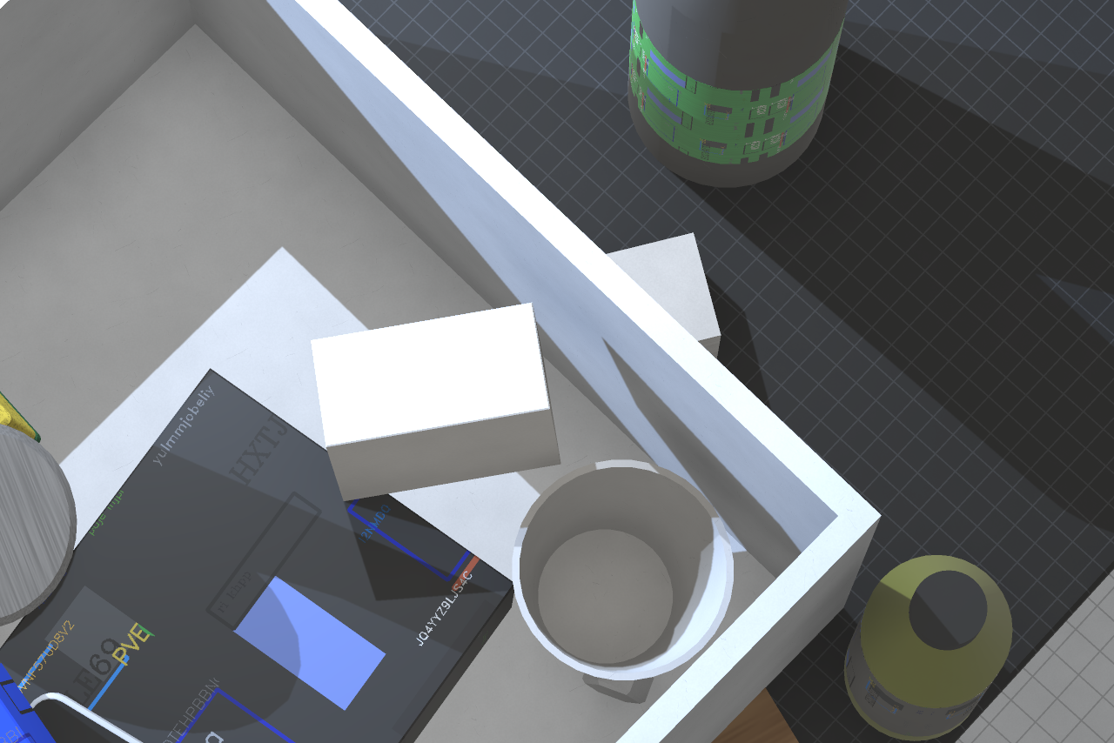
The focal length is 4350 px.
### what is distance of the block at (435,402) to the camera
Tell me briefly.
1.73 meters or so.

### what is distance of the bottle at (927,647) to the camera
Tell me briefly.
1.73 meters or so.

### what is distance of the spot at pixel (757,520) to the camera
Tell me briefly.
1.81 meters or so.

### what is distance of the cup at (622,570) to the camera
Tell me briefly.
1.85 meters or so.

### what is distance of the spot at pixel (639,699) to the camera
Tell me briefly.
1.86 meters or so.

